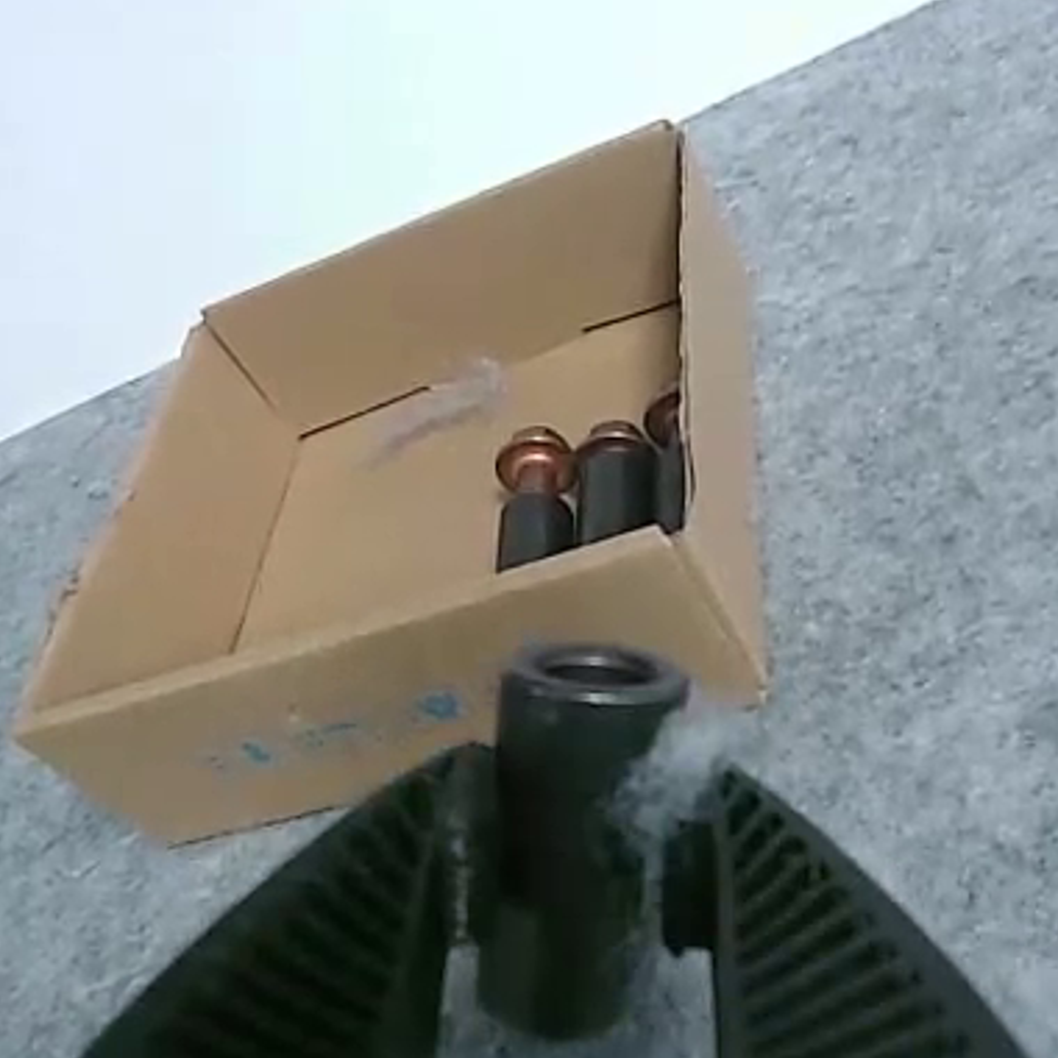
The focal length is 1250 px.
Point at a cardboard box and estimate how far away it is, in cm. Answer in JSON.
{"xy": [293, 658], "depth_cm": 23.2}
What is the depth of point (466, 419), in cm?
35.6
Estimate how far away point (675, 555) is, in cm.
20.6
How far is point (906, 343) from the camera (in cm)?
28.9
